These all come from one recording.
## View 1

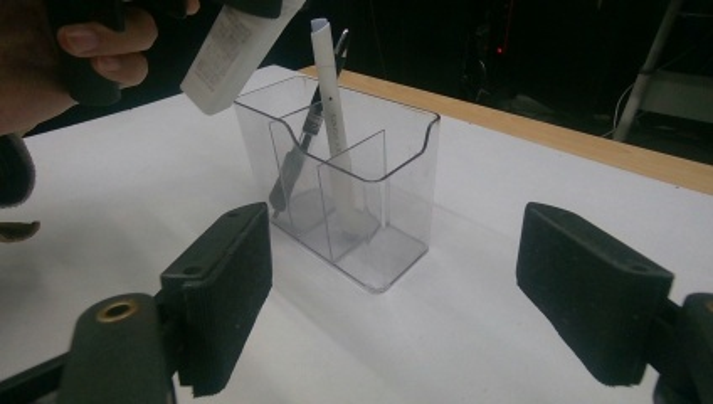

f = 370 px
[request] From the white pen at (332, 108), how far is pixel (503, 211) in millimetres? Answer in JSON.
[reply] {"estimate_mm": 160}
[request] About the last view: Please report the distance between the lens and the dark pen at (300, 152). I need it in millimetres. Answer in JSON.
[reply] {"estimate_mm": 211}
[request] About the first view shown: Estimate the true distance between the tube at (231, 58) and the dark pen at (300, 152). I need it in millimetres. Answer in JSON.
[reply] {"estimate_mm": 71}
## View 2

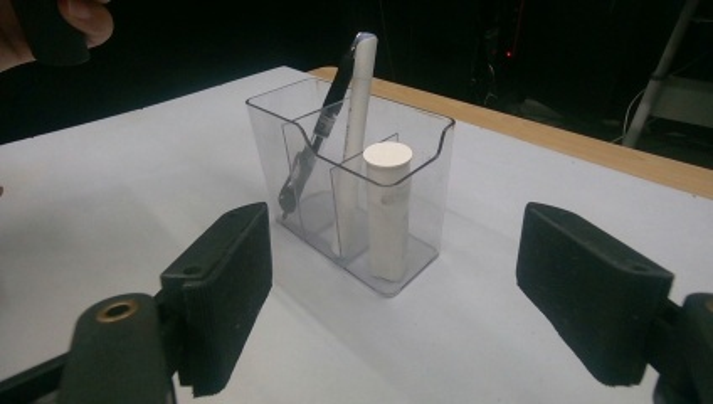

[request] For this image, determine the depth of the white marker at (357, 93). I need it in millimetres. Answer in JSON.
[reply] {"estimate_mm": 237}
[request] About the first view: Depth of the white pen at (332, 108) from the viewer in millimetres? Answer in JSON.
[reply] {"estimate_mm": 239}
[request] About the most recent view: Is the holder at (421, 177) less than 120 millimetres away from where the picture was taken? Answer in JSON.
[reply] {"estimate": false}
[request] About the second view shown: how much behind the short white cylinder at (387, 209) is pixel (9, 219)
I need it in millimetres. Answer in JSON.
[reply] {"estimate_mm": 125}
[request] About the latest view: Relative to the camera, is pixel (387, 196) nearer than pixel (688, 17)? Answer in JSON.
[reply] {"estimate": true}
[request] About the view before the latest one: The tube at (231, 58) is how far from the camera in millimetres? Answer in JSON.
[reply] {"estimate_mm": 150}
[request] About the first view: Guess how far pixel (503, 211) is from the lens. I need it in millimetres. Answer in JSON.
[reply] {"estimate_mm": 293}
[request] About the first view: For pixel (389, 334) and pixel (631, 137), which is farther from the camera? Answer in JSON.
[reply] {"estimate": "pixel (631, 137)"}
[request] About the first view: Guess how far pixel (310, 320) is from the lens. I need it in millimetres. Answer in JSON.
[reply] {"estimate_mm": 219}
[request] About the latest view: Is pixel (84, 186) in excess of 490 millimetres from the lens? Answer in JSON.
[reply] {"estimate": false}
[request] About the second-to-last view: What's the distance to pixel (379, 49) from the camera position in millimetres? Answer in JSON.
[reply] {"estimate_mm": 1499}
